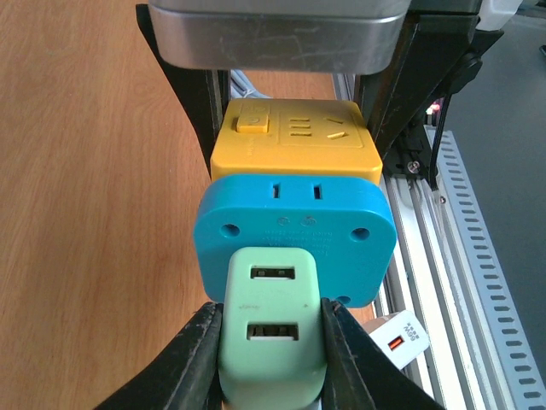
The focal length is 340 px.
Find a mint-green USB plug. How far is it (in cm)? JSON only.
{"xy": [271, 360], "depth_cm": 7.7}
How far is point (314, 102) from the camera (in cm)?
14.5
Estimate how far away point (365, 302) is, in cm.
12.3
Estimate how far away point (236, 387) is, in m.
0.08
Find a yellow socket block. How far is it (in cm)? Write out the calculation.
Position in the image: (299, 137)
Opposite edges: (217, 139), (372, 142)
Apparent span = √((372 - 217)² + (142 - 139)²) = 155 px
Real span ≈ 5.7 cm
Distance = focal length × real span / apparent span = 340 × 5.7 / 155 = 12.5 cm
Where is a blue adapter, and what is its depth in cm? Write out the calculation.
Position in the image: (336, 218)
Opposite edges: (193, 236), (395, 243)
Apparent span = √((395 - 193)² + (243 - 236)²) = 202 px
Real span ≈ 6.3 cm
Distance = focal length × real span / apparent span = 340 × 6.3 / 202 = 10.6 cm
